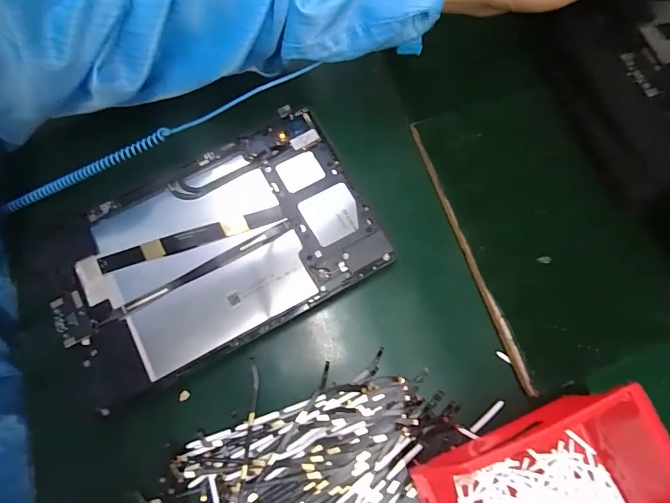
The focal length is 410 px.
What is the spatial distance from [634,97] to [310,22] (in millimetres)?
230

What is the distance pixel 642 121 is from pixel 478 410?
23.3 centimetres

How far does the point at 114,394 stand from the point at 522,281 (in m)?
0.31

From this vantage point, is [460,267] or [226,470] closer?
[226,470]

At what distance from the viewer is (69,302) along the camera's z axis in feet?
0.97

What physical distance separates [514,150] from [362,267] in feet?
0.55

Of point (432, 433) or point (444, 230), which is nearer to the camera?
point (432, 433)

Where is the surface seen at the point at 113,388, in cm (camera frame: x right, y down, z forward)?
(-15.3, 9.4, 28.0)

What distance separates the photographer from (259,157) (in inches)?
12.99

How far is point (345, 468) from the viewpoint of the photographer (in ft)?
0.93

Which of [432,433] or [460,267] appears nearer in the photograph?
[432,433]

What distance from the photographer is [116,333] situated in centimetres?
29.1

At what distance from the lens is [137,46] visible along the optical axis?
0.908 ft

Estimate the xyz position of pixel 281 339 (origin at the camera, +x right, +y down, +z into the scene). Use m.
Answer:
(-0.042, 0.068, 0.315)

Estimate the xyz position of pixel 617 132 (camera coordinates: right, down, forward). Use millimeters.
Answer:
(205, -86, 295)

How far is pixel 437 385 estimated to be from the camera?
303mm

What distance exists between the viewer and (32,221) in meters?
0.37

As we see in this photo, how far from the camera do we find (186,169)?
32.9 centimetres

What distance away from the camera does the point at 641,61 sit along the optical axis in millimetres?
281

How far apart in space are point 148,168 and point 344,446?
0.942 ft

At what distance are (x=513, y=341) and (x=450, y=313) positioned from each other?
50 millimetres
